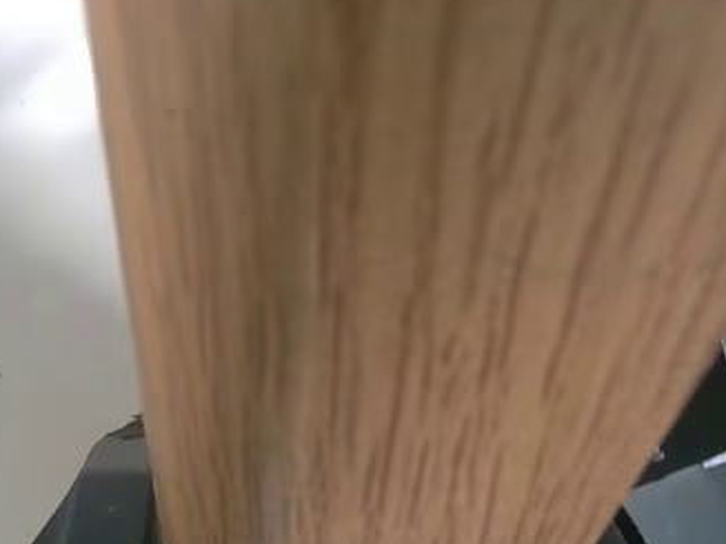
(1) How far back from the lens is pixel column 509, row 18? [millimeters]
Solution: The depth is 45 millimeters.
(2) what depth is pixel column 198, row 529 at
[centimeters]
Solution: Roughly 5.7 centimeters.
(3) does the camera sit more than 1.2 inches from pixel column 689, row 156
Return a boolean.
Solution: true
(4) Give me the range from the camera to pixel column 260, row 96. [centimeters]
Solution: It's roughly 4.7 centimeters from the lens.
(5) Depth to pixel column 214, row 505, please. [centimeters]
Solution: The depth is 5.5 centimeters.
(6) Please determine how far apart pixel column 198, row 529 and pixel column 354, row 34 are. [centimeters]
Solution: I'd say 3.3 centimeters.
